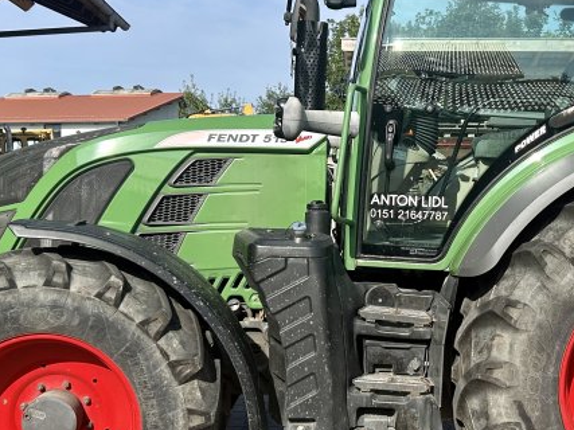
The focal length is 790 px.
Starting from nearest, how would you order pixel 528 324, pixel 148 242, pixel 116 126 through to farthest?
pixel 528 324, pixel 148 242, pixel 116 126

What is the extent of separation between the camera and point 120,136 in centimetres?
381

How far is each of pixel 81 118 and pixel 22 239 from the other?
1364 inches

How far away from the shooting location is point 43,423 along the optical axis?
304 centimetres

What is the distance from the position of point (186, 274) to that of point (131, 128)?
3.78 ft

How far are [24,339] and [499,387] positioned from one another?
1.76 meters

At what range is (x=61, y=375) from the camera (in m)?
3.16

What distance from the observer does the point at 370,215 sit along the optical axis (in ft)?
10.7

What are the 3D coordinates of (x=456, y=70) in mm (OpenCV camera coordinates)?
(694, -593, 3181)

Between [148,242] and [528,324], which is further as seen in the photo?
[148,242]

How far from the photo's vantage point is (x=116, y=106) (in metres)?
39.1

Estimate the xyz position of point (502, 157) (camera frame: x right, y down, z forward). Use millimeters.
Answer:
(886, -237, 3170)

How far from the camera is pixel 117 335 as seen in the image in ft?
9.72

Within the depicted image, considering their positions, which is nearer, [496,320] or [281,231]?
[496,320]

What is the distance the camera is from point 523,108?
10.4 ft

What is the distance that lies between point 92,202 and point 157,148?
386 millimetres

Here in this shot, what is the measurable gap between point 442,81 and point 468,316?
38.3 inches

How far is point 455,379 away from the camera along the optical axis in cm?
297

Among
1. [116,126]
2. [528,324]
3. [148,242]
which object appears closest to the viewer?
[528,324]

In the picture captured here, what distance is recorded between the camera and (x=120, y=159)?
3729mm

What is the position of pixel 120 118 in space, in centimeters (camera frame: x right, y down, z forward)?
(-720, -419, 3567)

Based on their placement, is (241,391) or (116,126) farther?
(116,126)

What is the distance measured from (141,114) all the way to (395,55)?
31740 millimetres
